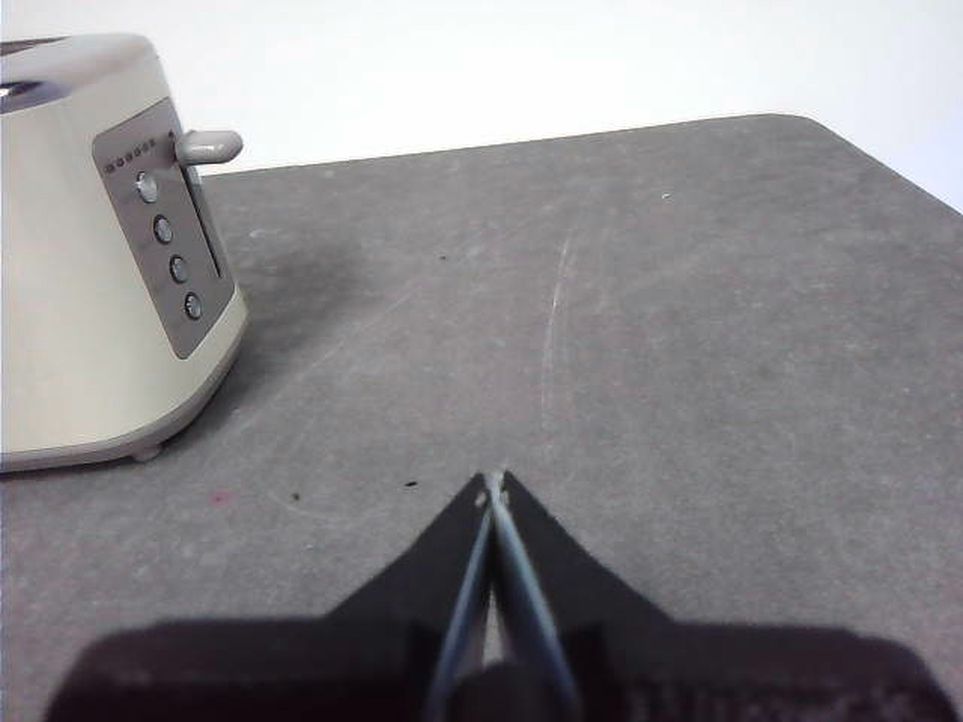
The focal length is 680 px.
Operator: Along the gripper's forward direction, how far do the fingertips have left to the boxy cream toaster at [125, 312]?
Robot: 187 mm
Operator: Is the boxy cream toaster at [125, 312] found on the right side of the jaws from the camera's view? Return a boolean.
Robot: false
